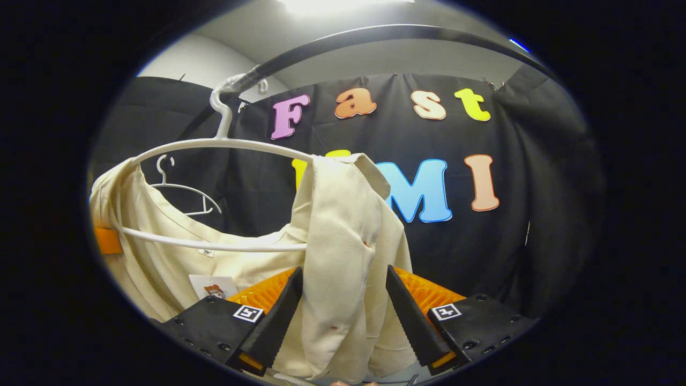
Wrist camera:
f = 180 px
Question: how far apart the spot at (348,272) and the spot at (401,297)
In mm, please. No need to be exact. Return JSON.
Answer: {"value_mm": 46}

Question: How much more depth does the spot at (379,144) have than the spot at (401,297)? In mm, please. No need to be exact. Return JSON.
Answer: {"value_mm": 635}

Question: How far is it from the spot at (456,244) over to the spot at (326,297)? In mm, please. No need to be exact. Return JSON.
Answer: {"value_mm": 738}

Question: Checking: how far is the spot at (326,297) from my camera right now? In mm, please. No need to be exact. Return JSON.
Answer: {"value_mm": 110}

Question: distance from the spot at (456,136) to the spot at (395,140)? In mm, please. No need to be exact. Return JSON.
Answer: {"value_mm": 317}

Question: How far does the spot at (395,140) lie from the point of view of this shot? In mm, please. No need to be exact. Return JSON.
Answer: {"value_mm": 711}

